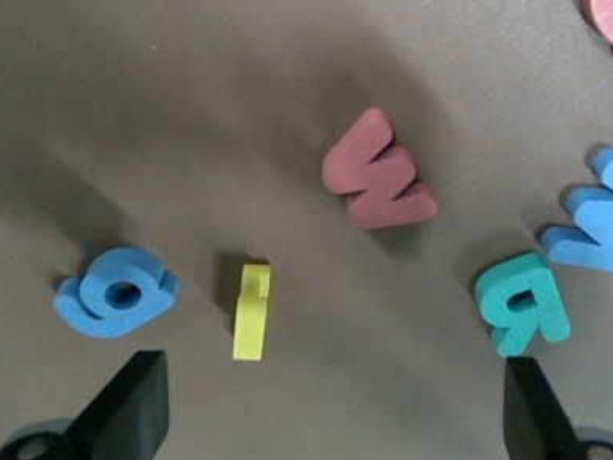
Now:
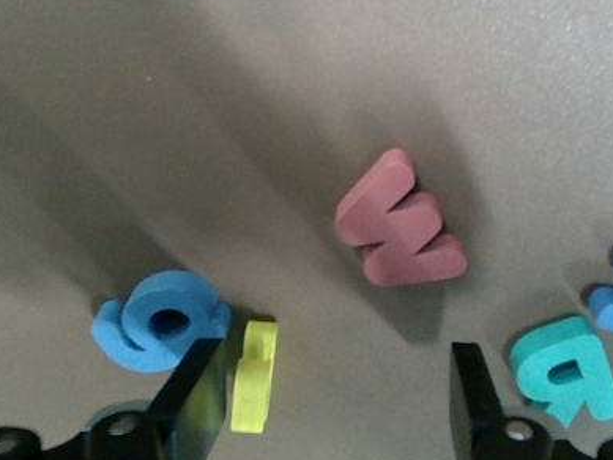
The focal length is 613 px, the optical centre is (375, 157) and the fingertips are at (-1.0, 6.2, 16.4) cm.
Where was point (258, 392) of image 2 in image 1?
[257, 323]
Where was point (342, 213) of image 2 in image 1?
[328, 165]
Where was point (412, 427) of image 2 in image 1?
[391, 353]
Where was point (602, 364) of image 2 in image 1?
[553, 293]
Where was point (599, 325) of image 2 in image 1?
[551, 259]
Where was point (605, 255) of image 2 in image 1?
[555, 199]
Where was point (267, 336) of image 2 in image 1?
[261, 276]
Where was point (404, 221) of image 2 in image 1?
[382, 171]
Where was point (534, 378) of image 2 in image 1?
[496, 307]
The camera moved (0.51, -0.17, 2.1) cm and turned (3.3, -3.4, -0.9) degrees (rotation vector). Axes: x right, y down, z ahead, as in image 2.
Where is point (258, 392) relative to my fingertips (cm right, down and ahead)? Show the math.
Same point in image 1: (257, 323)
Lens distortion: small
With the camera's turn undone = (257, 323) rotated by (-3.3, 3.4, 0.9) degrees = (290, 358)
Parallax in y = 358 - 392 = -34 px
Pixels from centre = 358 - 157 = 201 px
Depth = (focal length · move down - pixels from centre · move ahead) / parallax = (613 · (-0.17) - 201 · 2.1) / (-34) = (-104.21 - 422.1) / (-34) = -526.31 / (-34) = 15.5 cm
Right of the camera = (x - centre x) · depth / focal length = (258 - 375) · 15.5 / 613 = -3.0 cm
Down from the camera = (y - centre y) · depth / focal length = (392 - 157) · 15.5 / 613 = 5.9 cm
Offset = (right, down, depth) - fingertips = (-3.0, 5.9, 15.5) - (-1.0, 6.2, 16.4) = (-2.0, -0.3, -0.9) cm
If I closed now, would that point be between the fingertips? yes
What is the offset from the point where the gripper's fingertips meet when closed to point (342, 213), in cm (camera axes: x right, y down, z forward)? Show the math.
Same point in image 1: (328, 165)
Lens distortion: small
With the camera's turn undone = (328, 165) rotated by (-3.3, 3.4, 0.9) degrees = (364, 200)
Parallax in x = 364 - 342 = 22 px
Pixels from centre = 364 - 375 = -11 px
Depth = (focal length · move right - pixels from centre · move ahead) / parallax = (613 · 0.51 - (-11) · 2.1) / 22 = (312.63 - (-23.1)) / 22 = 335.73 / 22 = 15.3 cm
Right of the camera = (x - centre x) · depth / focal length = (342 - 375) · 15.3 / 613 = -0.8 cm
Down from the camera = (y - centre y) · depth / focal length = (213 - 157) · 15.3 / 613 = 1.4 cm
Offset = (right, down, depth) - fingertips = (-0.8, 1.4, 15.3) - (-1.0, 6.2, 16.4) = (0.2, -4.8, -1.1) cm
If I closed now, would that point be between the fingertips? no
